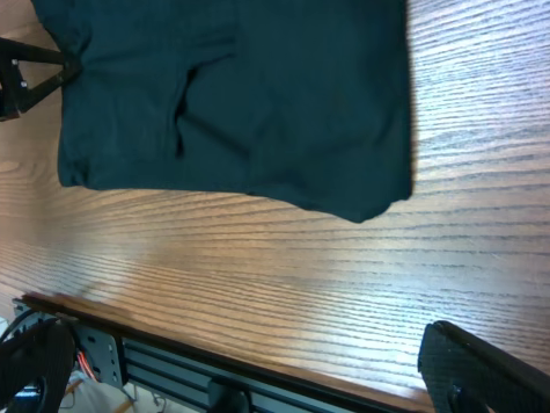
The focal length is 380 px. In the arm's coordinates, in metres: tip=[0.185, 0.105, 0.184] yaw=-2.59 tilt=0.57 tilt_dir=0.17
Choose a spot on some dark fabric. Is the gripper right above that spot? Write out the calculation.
Dark fabric: pixel (237, 94)
Spot straight below the gripper: (391, 201)
Offset right in the image: about -0.123 m
Offset up in the image: about 0.072 m
Image right, in the arm's axes = (cos(yaw), sin(yaw)) = (cos(-2.59), sin(-2.59)) = (-0.852, -0.524)
Image up, in the arm's axes = (-sin(yaw), cos(yaw)) = (0.524, -0.852)
Move = offset right * image right + offset up * image up = -0.123 * (-0.852, -0.524) + 0.072 * (0.524, -0.852) = (0.143, 0.003) m
Target = tip + move = (0.185, 0.105) + (0.143, 0.003) = (0.328, 0.108) m
Length of the move = sqrt(0.143^2 + 0.003^2) = 0.143 m
Lined up (within 0.02 m)? 0.143 >= 0.02, so no
